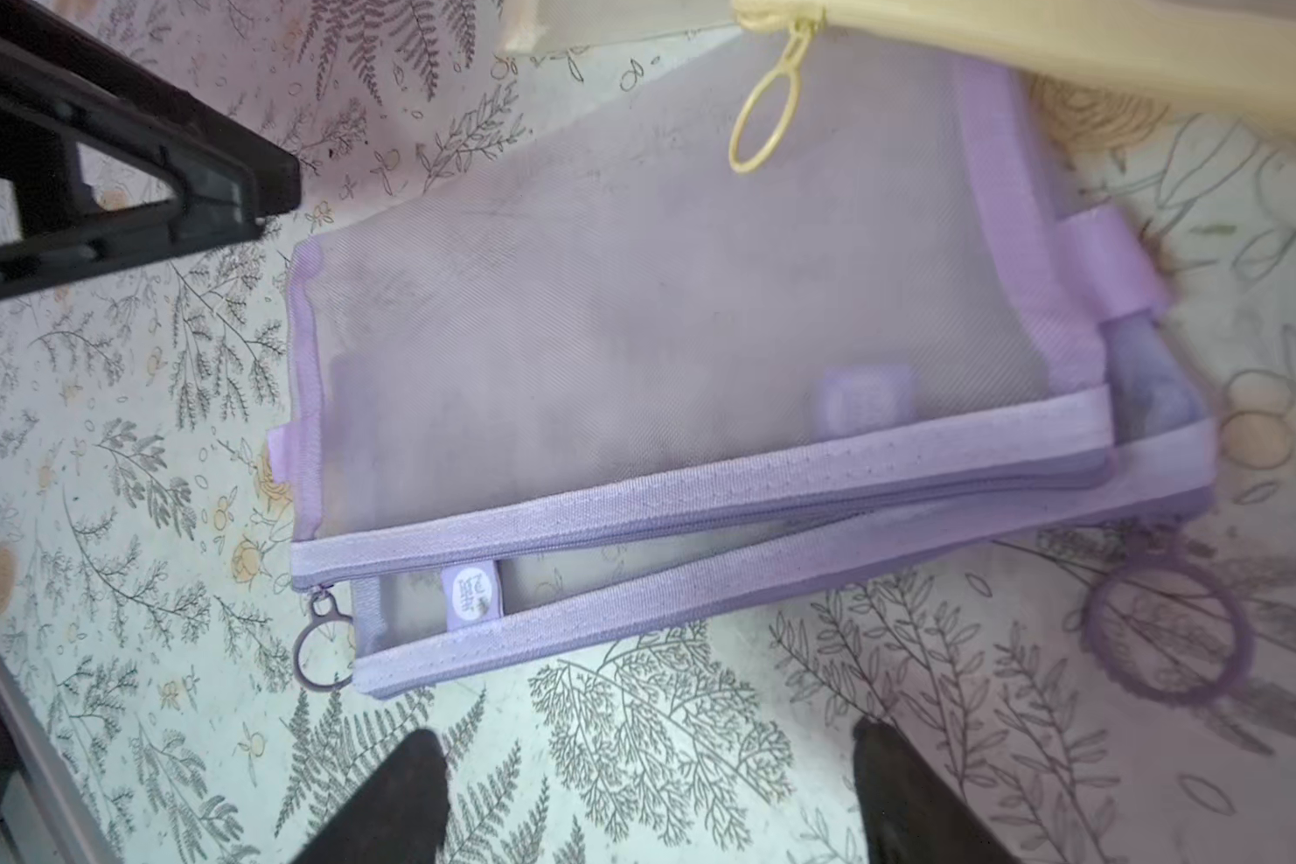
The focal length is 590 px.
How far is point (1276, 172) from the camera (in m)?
0.115
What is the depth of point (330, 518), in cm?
22.2
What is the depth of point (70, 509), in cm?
31.4
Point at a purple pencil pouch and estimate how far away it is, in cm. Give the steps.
Position in the image: (680, 343)
Edge pixels: (270, 434), (1134, 235)
Size in pixels = sqrt((1134 - 270)^2 + (434 - 235)^2) = 887 px
Real size: about 27.5 cm
Depth = focal length * real size / size in pixels = 590 * 27.5 / 887 = 18.3 cm
